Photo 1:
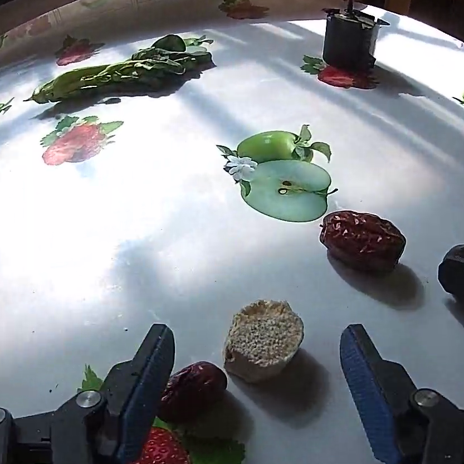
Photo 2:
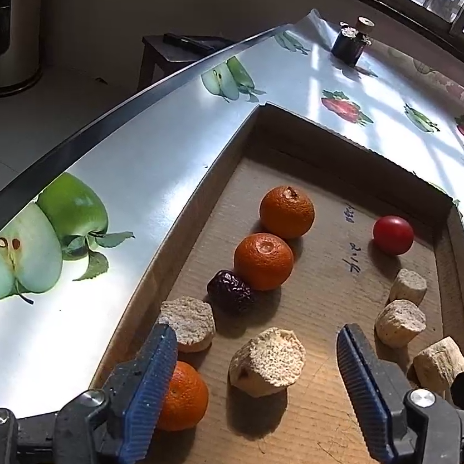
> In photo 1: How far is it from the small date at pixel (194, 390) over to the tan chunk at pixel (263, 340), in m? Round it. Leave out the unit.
0.03
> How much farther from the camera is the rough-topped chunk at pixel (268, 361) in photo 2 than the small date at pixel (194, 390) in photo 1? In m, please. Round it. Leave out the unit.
0.03
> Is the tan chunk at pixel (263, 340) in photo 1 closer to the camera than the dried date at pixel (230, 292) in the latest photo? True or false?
True
